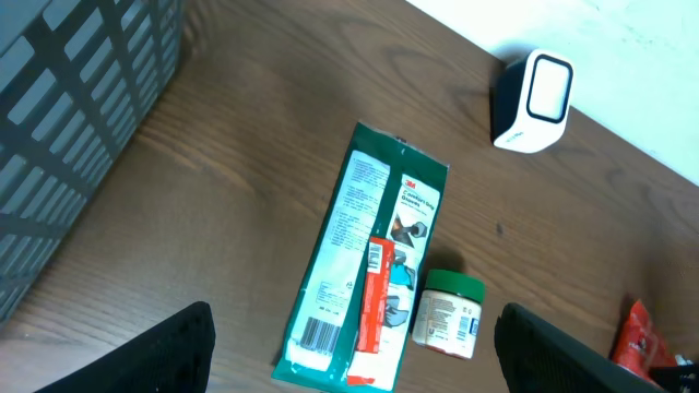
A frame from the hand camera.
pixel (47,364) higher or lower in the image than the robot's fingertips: Lower.
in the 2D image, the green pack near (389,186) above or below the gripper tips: Above.
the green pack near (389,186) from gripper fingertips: 0.34 m.
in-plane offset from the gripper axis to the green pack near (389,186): Right: 0.04 m / down: 0.11 m.
